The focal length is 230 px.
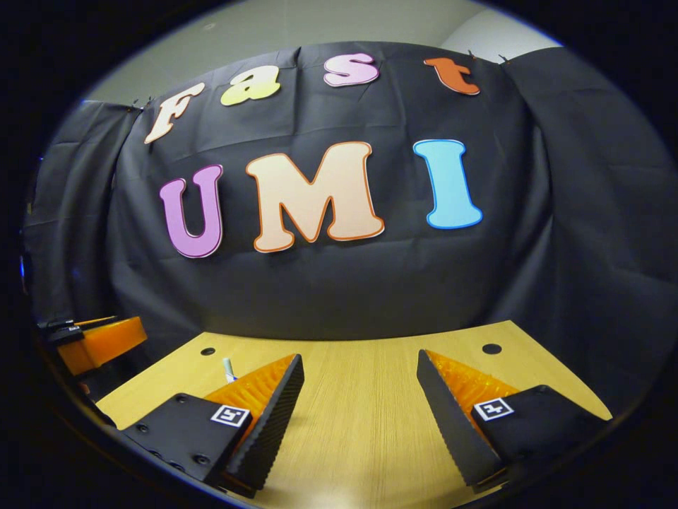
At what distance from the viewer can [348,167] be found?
0.568 metres

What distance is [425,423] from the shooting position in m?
0.272

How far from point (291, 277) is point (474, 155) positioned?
0.684 meters

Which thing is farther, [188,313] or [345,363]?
[188,313]

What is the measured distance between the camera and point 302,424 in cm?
31.0

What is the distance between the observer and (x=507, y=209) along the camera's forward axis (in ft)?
1.742

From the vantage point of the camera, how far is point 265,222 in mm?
601

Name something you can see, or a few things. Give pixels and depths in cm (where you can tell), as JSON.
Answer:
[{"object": "toothbrush", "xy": [228, 367]}, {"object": "black cloth wall", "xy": [359, 276], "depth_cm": 60.7}]

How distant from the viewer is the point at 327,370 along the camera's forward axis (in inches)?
19.56

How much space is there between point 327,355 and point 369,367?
135 mm

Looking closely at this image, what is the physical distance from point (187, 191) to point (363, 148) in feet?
1.871

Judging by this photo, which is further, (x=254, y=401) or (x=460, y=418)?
(x=254, y=401)

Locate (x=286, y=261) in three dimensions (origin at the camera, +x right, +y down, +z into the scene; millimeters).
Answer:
(-147, 21, 619)

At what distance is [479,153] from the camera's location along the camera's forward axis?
0.525m

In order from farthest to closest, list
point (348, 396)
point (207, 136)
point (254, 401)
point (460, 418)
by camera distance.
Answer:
point (207, 136), point (348, 396), point (254, 401), point (460, 418)

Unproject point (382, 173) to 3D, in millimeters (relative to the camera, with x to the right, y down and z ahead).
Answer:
(113, -248, 565)

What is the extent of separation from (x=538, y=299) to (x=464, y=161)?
0.591 meters

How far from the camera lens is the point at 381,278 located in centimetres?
60.1
